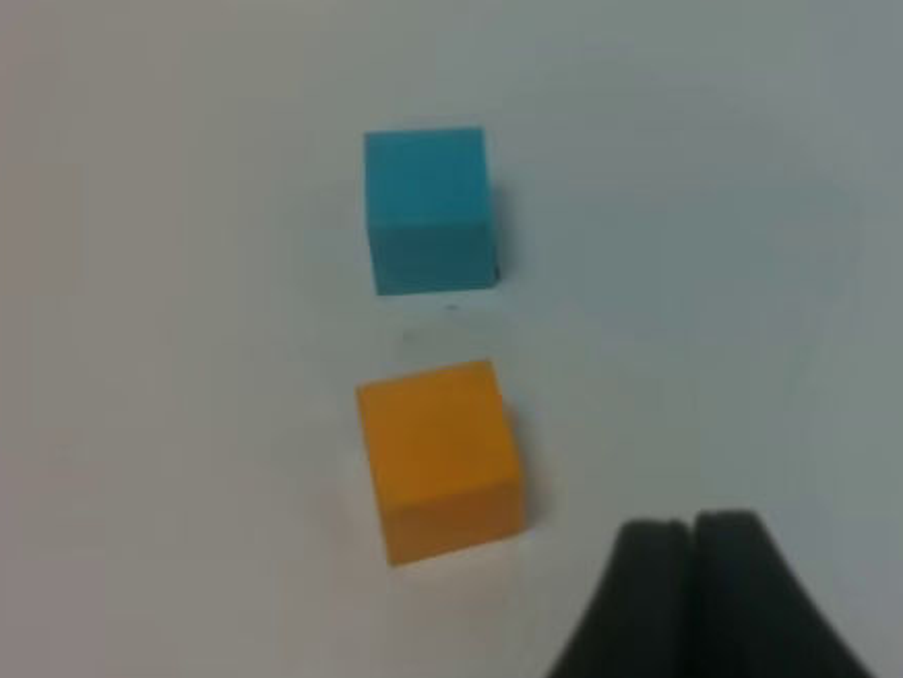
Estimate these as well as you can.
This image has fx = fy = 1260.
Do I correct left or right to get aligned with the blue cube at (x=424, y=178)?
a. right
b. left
b.
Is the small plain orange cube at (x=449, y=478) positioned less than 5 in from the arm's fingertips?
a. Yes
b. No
b.
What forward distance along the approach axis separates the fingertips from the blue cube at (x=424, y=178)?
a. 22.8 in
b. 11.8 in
b.
